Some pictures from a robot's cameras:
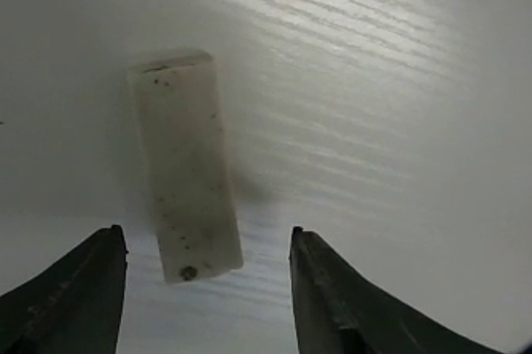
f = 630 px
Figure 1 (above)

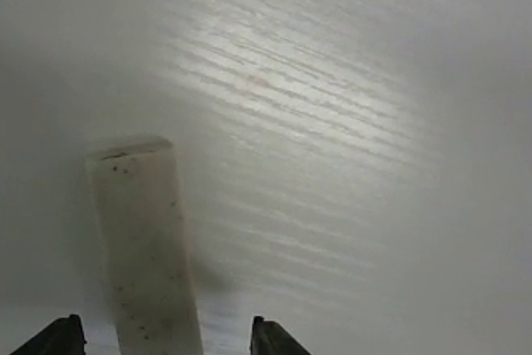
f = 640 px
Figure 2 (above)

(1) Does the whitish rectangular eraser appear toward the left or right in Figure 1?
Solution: left
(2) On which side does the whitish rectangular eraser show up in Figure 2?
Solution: left
